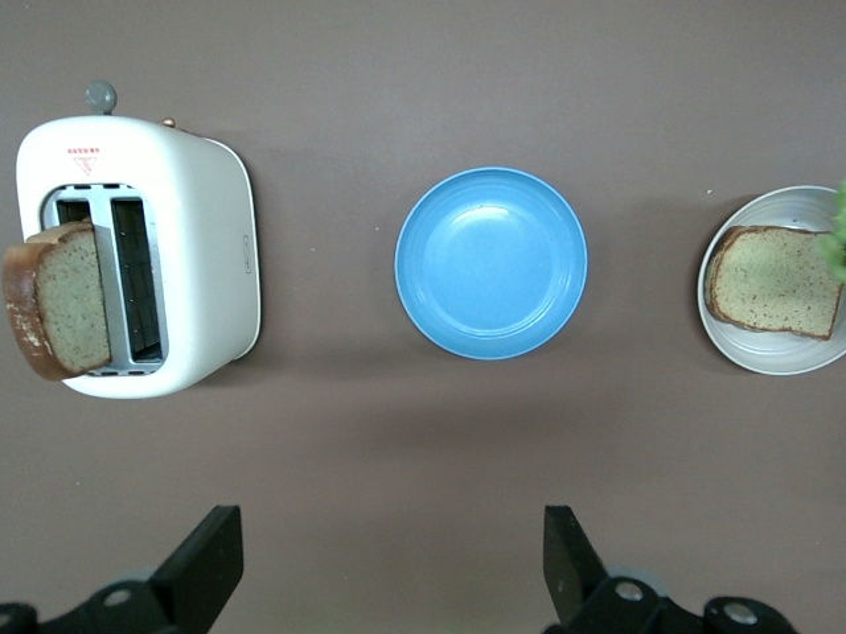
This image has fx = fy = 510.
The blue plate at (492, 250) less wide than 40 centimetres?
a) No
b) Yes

b)

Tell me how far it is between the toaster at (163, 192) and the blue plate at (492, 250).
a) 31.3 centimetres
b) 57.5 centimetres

a)

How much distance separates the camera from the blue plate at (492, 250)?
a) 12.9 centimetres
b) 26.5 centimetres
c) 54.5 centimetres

c)

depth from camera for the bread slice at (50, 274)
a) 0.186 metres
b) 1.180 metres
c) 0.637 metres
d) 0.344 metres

d)

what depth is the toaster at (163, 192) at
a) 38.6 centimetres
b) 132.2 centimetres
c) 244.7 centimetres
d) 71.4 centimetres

a)

